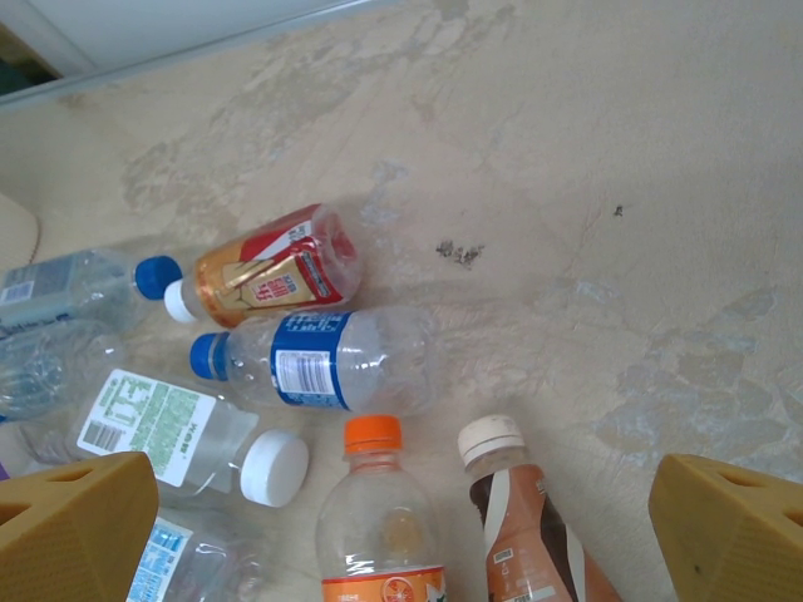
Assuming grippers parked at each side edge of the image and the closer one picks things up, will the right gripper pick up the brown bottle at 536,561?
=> Yes
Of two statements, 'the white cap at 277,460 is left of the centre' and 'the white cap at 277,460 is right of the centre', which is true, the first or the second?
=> The first
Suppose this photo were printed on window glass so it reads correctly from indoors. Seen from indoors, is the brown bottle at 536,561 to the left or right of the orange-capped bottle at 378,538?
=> Right
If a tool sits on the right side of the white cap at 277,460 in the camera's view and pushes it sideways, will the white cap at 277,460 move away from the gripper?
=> Yes
